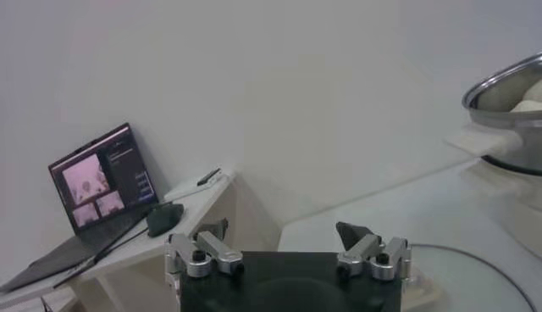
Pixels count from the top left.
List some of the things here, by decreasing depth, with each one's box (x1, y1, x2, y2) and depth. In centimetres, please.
- black laptop: [0, 124, 158, 292], 85.8 cm
- black computer mouse: [147, 203, 184, 237], 54.1 cm
- white electric cooker: [447, 53, 542, 258], 41.8 cm
- metal cooking pot: [449, 53, 542, 176], 29.8 cm

